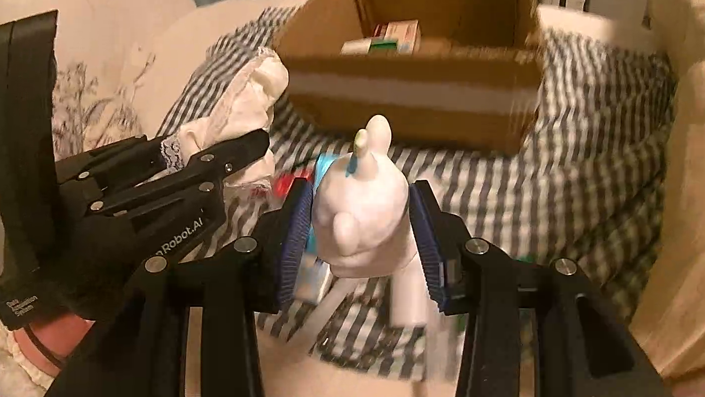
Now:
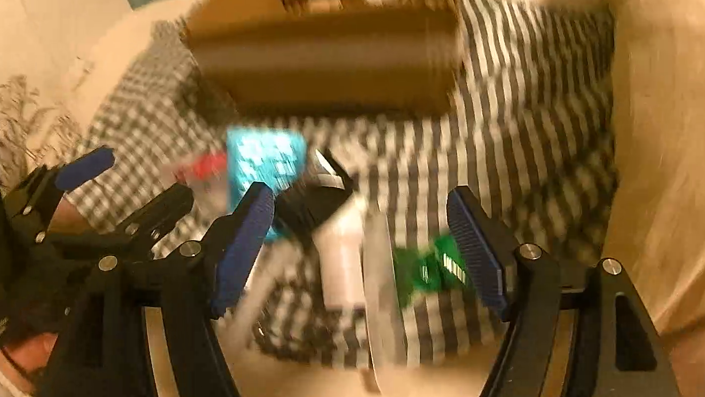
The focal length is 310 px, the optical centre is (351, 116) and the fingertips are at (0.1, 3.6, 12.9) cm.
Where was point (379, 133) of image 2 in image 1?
[454, 167]
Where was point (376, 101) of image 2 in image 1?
[454, 138]
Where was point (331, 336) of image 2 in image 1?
[391, 350]
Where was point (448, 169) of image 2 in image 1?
[514, 207]
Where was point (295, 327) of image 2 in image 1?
[358, 339]
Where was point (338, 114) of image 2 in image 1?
[417, 146]
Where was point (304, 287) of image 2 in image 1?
[371, 304]
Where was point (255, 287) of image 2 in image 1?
[324, 300]
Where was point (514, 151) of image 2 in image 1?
[572, 195]
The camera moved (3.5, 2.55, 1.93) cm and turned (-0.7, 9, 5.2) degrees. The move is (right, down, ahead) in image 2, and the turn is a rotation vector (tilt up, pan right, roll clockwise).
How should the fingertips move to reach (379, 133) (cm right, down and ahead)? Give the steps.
Match in image 1: (454, 167)
Lens distortion: too large to triangulate
Depth ≈ 32.3 cm
Right of the camera = (x − centre x) × depth ÷ focal length = (379 − 351) × 32.3 ÷ 310 = 2.9 cm
Down from the camera = (y − centre y) × depth ÷ focal length = (133 − 116) × 32.3 ÷ 310 = 1.8 cm
Offset = (right, down, depth) − fingertips = (2.9, 1.8, 32.3) − (0.1, 3.6, 12.9) = (2.8, -1.8, 19.4) cm
Is that point where the fingertips would close? no
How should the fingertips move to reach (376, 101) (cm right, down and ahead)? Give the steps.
Match in image 1: (454, 138)
Lens distortion: too large to triangulate
Depth ≈ 30.6 cm
Right of the camera = (x − centre x) × depth ÷ focal length = (376 − 351) × 30.6 ÷ 310 = 2.5 cm
Down from the camera = (y − centre y) × depth ÷ focal length = (101 − 116) × 30.6 ÷ 310 = -1.5 cm
Offset = (right, down, depth) − fingertips = (2.5, -1.5, 30.6) − (0.1, 3.6, 12.9) = (2.4, -5.1, 17.7) cm
Is that point where the fingertips would close? no
